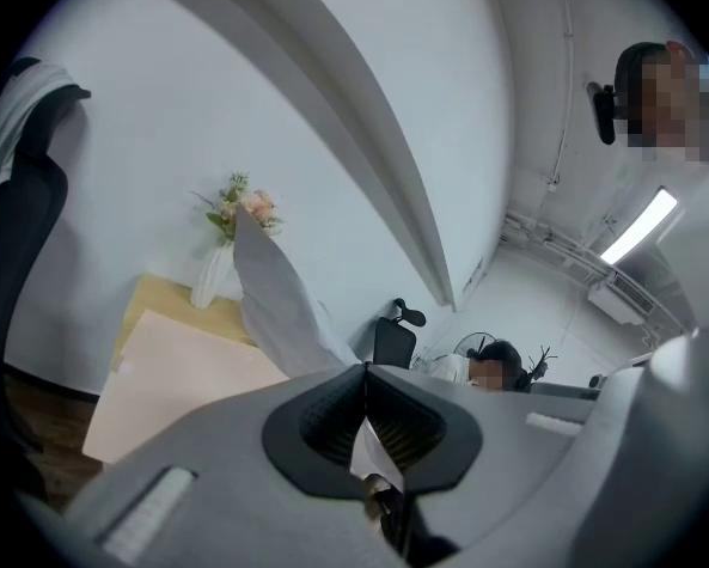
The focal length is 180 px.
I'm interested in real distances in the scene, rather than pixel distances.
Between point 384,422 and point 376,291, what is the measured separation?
106.0cm

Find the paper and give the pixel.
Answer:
[275,293]

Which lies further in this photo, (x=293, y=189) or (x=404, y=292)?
(x=404, y=292)

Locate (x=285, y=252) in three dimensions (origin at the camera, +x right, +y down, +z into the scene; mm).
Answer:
(-249, -110, 621)

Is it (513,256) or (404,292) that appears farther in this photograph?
(513,256)

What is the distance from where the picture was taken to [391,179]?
744mm

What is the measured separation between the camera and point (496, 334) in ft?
8.41

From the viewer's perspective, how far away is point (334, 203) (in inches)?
25.26

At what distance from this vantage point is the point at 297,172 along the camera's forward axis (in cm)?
49.9

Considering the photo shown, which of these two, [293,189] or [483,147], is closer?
[293,189]

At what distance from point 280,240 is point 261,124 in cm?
35.9

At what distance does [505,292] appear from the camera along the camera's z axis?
2.75 meters

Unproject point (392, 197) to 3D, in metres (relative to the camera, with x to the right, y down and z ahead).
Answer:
(0.184, -0.422, 0.815)

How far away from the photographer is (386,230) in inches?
35.90

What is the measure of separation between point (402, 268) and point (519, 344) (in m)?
2.93

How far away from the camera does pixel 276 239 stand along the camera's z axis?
22.67 inches

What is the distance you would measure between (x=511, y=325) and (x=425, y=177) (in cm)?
330.6

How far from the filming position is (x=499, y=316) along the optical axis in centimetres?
265.8
